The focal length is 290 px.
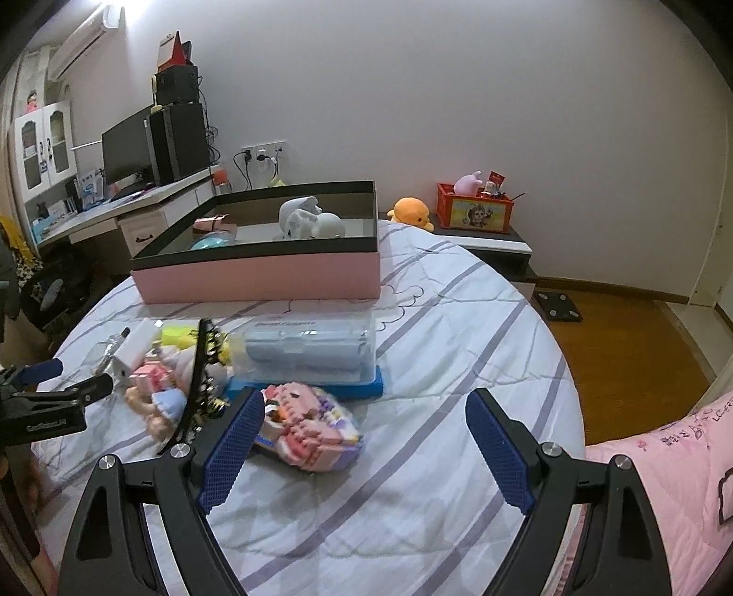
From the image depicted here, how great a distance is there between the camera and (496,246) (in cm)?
107.6

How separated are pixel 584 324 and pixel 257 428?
66.75 inches

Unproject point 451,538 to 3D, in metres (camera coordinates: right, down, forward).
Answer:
(0.041, 0.114, 0.097)

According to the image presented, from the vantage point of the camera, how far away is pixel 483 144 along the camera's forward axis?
1.163m

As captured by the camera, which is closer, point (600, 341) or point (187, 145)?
point (187, 145)

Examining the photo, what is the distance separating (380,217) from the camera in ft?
4.180

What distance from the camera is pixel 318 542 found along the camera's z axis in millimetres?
99

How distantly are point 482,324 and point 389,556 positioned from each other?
0.186 m

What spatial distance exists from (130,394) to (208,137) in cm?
154.7

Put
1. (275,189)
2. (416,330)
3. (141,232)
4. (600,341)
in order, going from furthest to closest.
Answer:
(600,341) > (141,232) > (275,189) > (416,330)

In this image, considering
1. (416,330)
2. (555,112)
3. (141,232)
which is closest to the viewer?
(416,330)

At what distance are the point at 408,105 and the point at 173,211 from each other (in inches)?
43.80

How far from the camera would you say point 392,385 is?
181mm

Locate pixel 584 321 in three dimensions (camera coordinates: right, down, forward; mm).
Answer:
(1221, 111, 1278)

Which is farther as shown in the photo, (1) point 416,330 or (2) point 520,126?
(2) point 520,126

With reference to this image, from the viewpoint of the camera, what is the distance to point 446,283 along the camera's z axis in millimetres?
276

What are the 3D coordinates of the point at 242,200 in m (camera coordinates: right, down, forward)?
(-0.205, -0.164, 0.428)

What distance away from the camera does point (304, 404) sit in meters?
0.130

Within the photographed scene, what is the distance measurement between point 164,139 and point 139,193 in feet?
0.890

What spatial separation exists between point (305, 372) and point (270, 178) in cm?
139.1

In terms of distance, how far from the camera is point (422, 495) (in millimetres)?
119

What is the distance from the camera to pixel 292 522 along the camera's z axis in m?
0.108

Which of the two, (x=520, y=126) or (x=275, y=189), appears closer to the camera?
(x=275, y=189)
